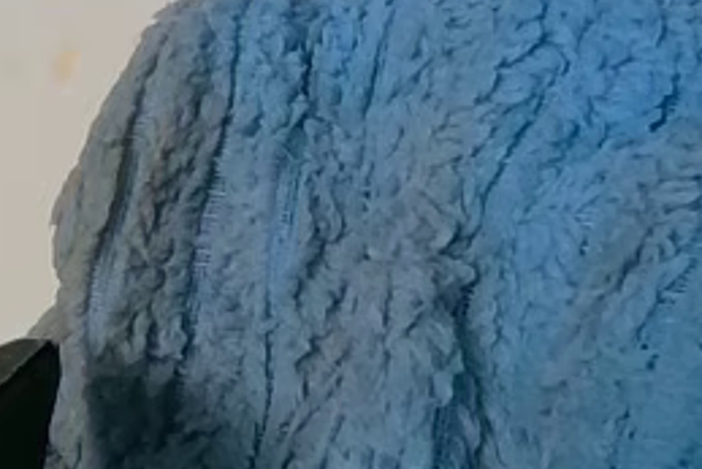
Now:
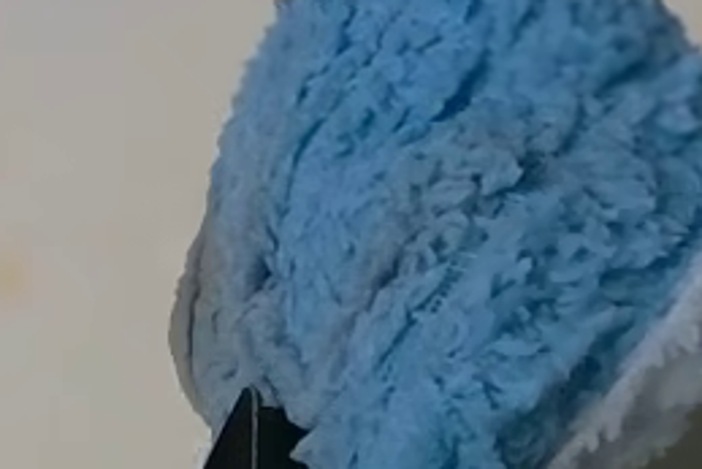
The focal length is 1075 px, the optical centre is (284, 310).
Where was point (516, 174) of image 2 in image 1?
moved
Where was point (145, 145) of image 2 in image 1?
out of view
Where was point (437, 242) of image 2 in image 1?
moved
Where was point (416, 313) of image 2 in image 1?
moved
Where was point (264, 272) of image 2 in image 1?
moved
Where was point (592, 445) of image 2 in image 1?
moved
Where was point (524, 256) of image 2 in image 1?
moved
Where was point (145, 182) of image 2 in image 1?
out of view
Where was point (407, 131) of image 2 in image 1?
moved
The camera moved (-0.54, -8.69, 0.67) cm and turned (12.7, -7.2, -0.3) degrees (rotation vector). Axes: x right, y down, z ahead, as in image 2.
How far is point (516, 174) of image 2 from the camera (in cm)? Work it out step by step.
Match in image 1: it moved, so can't triangulate
Depth ≈ 8.2 cm
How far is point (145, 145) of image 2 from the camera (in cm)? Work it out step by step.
Match in image 1: out of view, so can't triangulate
Depth ≈ 27.1 cm
